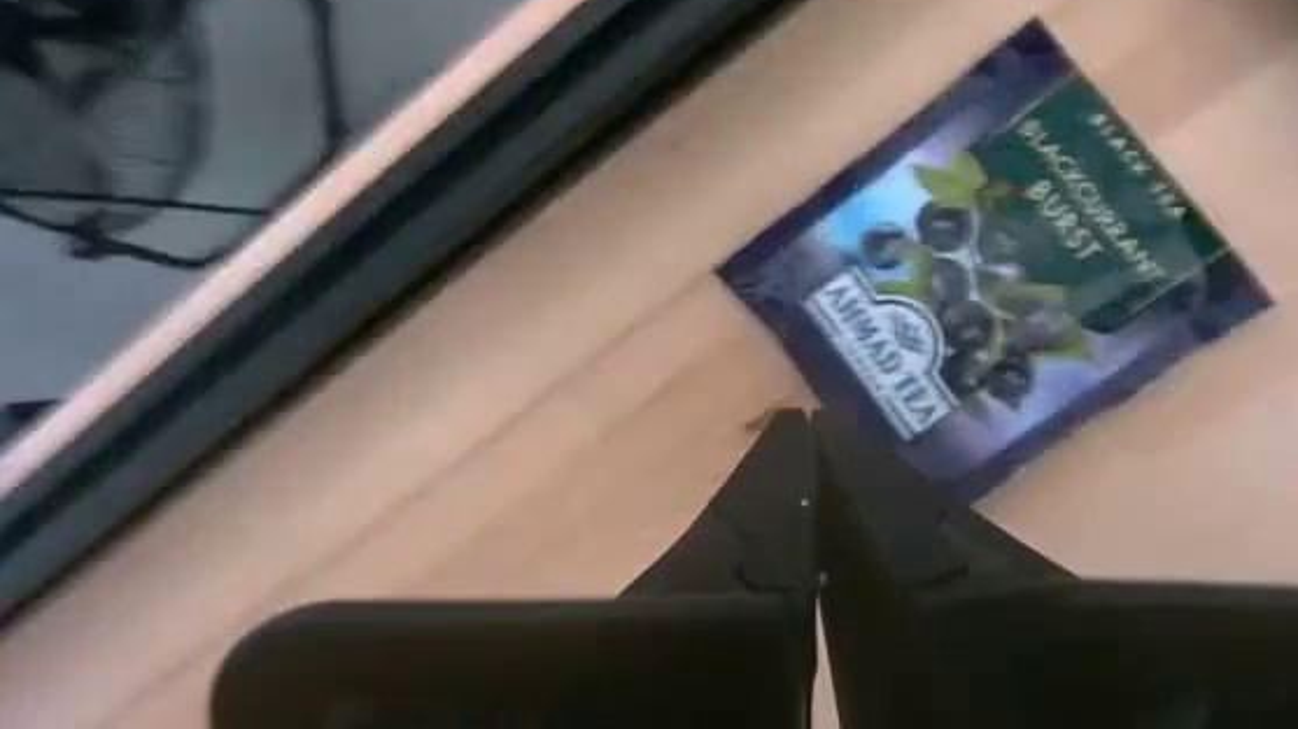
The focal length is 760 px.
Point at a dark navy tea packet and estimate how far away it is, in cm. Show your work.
Location: (1003, 273)
Edges: (881, 142), (1095, 413)
Size in the image = √((1095 - 881)² + (413 - 142)²) = 345 px
Physical size ≈ 6.3 cm
Distance from the camera = focal length · physical size / size in the image = 760 · 6.3 / 345 = 13.9 cm
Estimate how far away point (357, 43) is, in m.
0.750
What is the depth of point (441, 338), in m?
0.167
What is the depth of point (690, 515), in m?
0.154
